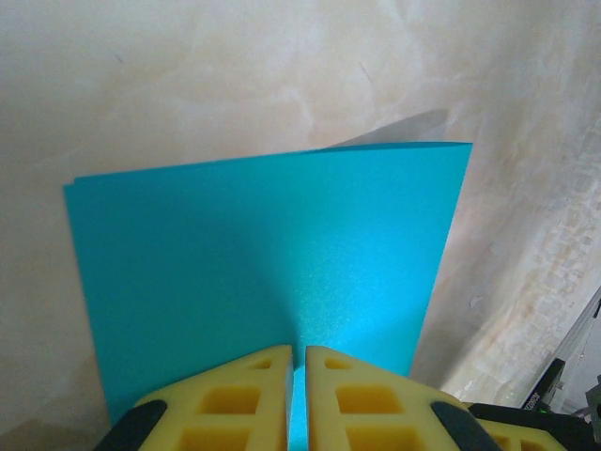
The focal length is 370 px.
Q: Tell me which of point x=226, y=209 and point x=563, y=69 sits nearer to the lens. Return JSON.
A: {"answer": "point x=226, y=209"}
Q: I'm trying to figure out if point x=272, y=284 or point x=424, y=188 is closer to the camera. Which? Return JSON.
A: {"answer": "point x=272, y=284"}
Q: Depth reading at point x=221, y=262? Answer in inches. Return JSON.
A: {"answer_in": 2.7}
Q: Does point x=118, y=169 lie beyond 1 in of the camera? Return JSON.
A: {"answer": true}
Q: Checking: how far is point x=166, y=412 from my camera right now? Answer in inches. Return JSON.
A: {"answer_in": 2.4}
